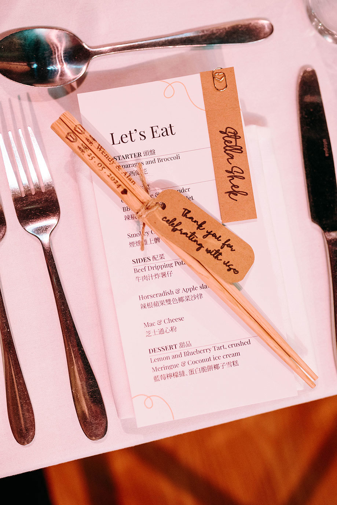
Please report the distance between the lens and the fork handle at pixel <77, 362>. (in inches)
10.4 in
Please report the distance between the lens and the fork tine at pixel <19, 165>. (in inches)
10.5 in
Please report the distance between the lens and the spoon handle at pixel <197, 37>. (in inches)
10.8 in
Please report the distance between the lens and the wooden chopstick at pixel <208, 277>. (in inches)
9.5 in
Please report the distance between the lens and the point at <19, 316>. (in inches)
10.6 in
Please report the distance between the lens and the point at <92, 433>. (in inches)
10.3 in
